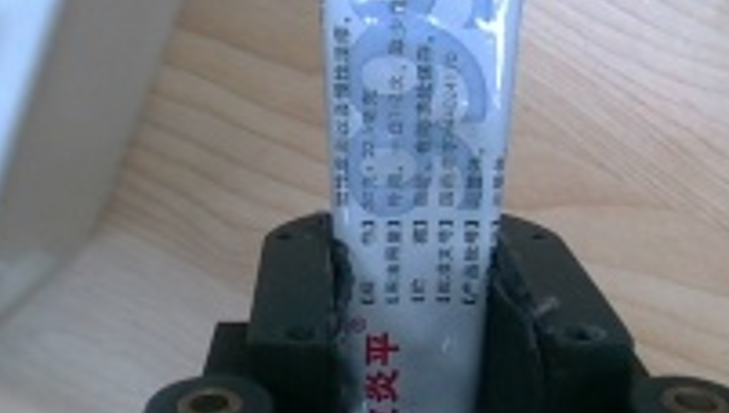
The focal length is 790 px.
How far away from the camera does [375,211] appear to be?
0.288 ft

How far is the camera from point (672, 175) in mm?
247

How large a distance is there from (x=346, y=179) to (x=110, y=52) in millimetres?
137

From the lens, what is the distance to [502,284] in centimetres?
9.0

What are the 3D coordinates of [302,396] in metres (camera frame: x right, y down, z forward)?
(-0.006, 0.018, 0.075)

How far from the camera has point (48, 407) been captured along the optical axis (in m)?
0.26

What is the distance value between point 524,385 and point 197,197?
179 millimetres

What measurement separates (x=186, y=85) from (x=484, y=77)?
17.1 cm

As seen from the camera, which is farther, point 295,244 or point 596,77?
point 596,77

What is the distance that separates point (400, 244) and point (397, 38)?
2.3 centimetres

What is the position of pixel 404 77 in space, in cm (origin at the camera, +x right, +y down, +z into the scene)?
(0.4, -1.3, 8.3)

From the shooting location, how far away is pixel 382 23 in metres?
0.08

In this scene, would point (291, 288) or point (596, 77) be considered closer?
point (291, 288)

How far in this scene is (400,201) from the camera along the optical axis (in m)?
0.09

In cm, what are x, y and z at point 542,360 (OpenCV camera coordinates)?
(1.7, 1.5, 7.6)

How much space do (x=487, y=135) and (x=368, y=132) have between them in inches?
0.50

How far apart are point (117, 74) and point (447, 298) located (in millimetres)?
152

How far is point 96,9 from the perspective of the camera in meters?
0.18

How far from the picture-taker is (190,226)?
0.25m

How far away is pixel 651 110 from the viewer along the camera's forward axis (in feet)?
0.80
